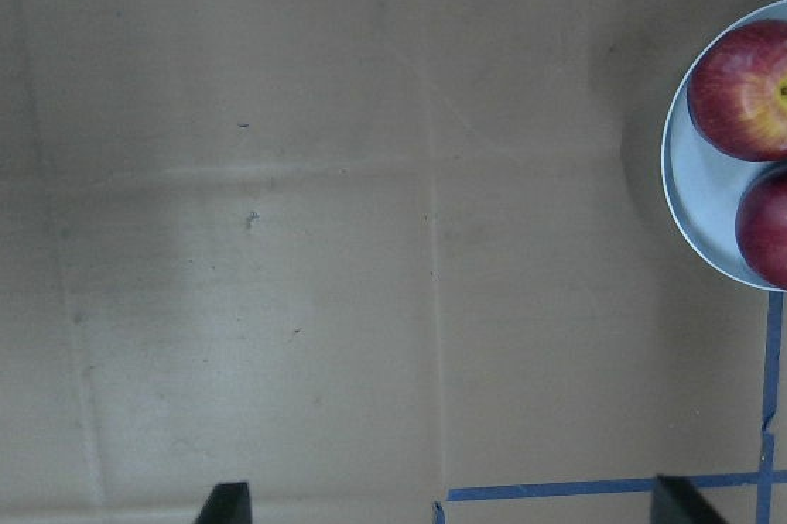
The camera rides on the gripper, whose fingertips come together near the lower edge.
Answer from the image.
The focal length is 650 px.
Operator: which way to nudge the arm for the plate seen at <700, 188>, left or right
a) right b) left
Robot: a
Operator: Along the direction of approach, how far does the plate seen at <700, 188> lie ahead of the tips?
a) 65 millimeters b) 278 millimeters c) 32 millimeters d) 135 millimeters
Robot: b
